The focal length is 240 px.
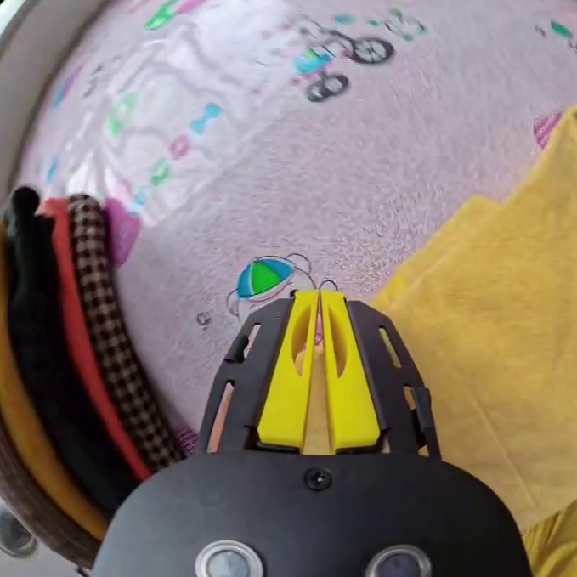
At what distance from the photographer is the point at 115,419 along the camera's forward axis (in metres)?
0.309

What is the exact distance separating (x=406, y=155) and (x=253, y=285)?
25.1 cm

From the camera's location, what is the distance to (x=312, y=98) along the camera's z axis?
255mm

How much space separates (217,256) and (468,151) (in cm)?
35.6

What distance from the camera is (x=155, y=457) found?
13.02 inches

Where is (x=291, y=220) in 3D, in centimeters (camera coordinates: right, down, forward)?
(0.3, -8.4, 28.8)

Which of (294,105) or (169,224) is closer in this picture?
(294,105)

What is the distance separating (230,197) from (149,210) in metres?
0.166

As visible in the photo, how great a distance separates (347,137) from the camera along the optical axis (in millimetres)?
251

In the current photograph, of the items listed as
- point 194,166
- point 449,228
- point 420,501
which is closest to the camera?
point 420,501

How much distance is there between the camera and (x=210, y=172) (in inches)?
12.44

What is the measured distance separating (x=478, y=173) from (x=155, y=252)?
0.477 metres

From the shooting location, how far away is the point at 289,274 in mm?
298

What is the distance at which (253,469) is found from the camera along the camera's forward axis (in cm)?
4.8

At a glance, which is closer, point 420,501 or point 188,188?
point 420,501

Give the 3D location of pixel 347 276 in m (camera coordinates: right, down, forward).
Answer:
(0.070, -0.015, 0.275)

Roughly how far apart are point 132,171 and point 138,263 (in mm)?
175

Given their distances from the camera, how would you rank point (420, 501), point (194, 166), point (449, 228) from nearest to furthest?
point (420, 501), point (449, 228), point (194, 166)

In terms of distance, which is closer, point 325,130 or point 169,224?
point 325,130

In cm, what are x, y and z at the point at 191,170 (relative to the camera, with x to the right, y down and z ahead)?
(-15.0, -17.9, 32.5)

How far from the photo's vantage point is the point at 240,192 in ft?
1.001

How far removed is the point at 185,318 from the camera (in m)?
0.362

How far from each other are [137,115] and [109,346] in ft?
1.457
